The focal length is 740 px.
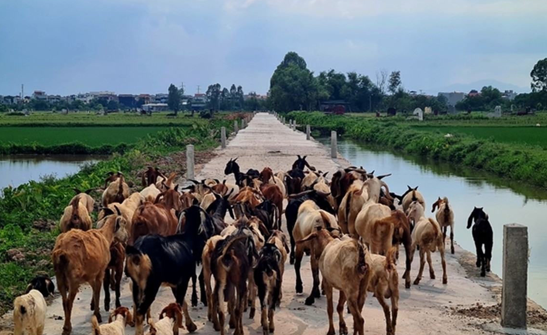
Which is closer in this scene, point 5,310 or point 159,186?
point 5,310

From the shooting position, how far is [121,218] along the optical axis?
9526 millimetres

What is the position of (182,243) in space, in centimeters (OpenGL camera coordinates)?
(-106, -87, -857)

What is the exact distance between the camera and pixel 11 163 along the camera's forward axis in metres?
37.3

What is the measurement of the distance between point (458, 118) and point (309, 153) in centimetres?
4743

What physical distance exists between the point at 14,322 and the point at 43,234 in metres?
6.39

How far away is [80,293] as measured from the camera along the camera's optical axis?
991 cm

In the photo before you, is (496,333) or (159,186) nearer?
(496,333)

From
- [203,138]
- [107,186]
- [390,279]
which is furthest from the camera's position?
[203,138]

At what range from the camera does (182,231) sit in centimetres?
989

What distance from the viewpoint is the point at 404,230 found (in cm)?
1015

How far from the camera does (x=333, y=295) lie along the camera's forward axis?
10.0 meters

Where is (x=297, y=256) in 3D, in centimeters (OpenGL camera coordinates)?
(32, -119, -995)

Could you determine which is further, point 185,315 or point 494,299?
point 494,299

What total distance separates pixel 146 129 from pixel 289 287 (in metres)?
52.8

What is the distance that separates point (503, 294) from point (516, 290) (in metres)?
0.17

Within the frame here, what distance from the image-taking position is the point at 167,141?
127 ft

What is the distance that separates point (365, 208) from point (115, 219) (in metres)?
3.75

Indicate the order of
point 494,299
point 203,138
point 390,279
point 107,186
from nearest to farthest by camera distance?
1. point 390,279
2. point 494,299
3. point 107,186
4. point 203,138

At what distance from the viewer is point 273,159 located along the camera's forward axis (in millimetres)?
29645

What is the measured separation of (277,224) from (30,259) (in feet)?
14.2

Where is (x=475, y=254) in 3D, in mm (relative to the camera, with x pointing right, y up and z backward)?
(3869, -1659, -14086)

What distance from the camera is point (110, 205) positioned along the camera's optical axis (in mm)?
10963
